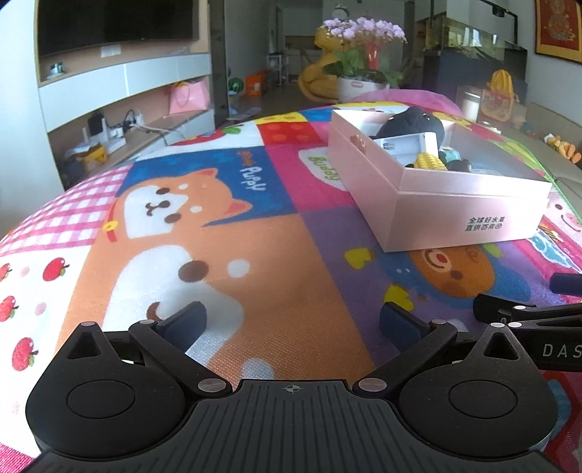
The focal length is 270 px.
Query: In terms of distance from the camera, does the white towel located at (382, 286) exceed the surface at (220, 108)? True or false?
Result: not in view
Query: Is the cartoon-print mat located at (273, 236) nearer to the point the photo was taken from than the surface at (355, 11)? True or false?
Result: true
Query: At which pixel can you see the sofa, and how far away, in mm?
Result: no sofa visible
